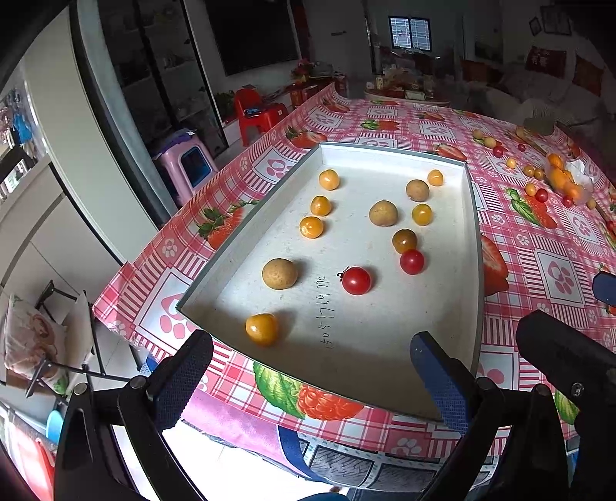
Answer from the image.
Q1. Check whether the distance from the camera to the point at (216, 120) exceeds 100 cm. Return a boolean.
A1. true

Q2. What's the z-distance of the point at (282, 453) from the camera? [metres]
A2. approximately 0.117 m

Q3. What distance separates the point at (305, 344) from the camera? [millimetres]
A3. approximately 165 mm

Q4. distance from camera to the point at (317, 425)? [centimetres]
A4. approximately 12.8 cm

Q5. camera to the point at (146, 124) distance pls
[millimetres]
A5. approximately 1093 mm

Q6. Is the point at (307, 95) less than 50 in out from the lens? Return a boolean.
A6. false

